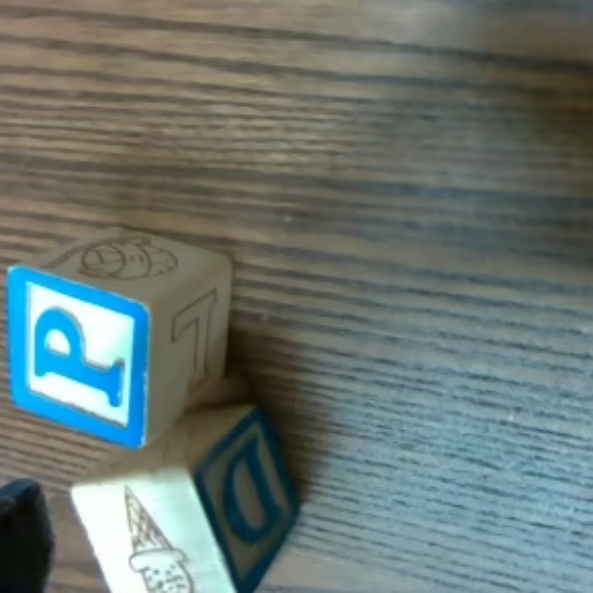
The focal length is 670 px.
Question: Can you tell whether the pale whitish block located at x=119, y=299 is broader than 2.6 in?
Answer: no

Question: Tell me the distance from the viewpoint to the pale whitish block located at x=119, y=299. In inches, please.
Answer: In this image, the depth of the pale whitish block located at x=119, y=299 is roughly 4.4 in.

